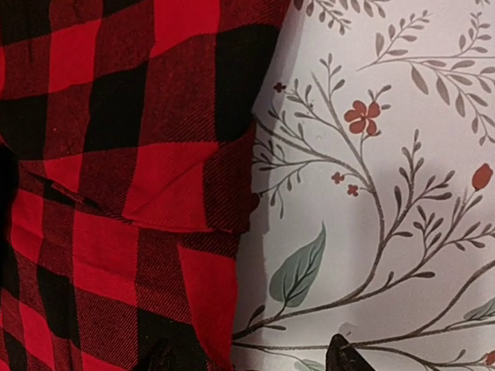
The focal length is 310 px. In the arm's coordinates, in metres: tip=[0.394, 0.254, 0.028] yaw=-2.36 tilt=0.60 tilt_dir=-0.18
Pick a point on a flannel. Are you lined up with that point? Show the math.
Flannel: pixel (104, 89)
Going straight down, the gripper lands at: (267, 330)
Offset right in the image ≈ -0.078 m
Offset up in the image ≈ 0.106 m
Image right, in the arm's axes = (cos(yaw), sin(yaw)) = (cos(-2.36), sin(-2.36)) = (-0.710, -0.704)
Image up, in the arm's axes = (-sin(yaw), cos(yaw)) = (0.704, -0.710)
Move = offset right × image right + offset up × image up = -0.078 × (-0.710, -0.704) + 0.106 × (0.704, -0.710) = (0.130, -0.020) m
Goal = tip + move = (0.394, 0.254) + (0.130, -0.020) = (0.524, 0.234) m
Distance to move = √(0.130² + (-0.020)²) = 0.132 m
Lined up (within 0.02 m)? 0.132 ≥ 0.02, so no
